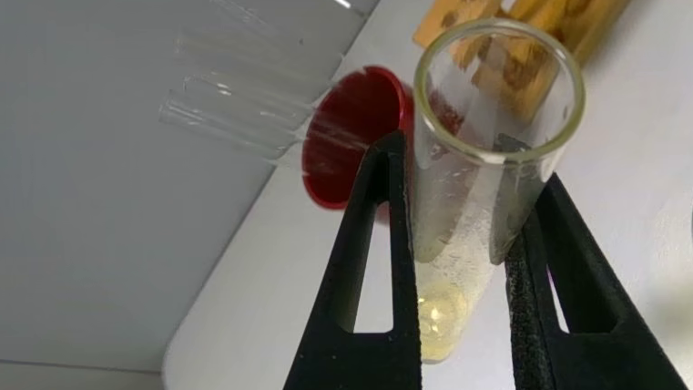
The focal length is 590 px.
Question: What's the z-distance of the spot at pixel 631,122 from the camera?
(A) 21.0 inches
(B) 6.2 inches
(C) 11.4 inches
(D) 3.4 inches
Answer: (C)

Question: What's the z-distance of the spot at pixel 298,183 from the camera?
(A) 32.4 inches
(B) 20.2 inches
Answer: (B)

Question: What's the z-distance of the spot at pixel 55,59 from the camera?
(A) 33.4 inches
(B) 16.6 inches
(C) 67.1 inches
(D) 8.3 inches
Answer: (B)

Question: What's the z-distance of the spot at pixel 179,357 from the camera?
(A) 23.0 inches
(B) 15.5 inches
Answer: (A)

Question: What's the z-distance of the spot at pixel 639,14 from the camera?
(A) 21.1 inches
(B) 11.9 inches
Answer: (B)

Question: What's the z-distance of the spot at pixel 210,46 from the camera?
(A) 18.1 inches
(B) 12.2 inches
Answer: (A)

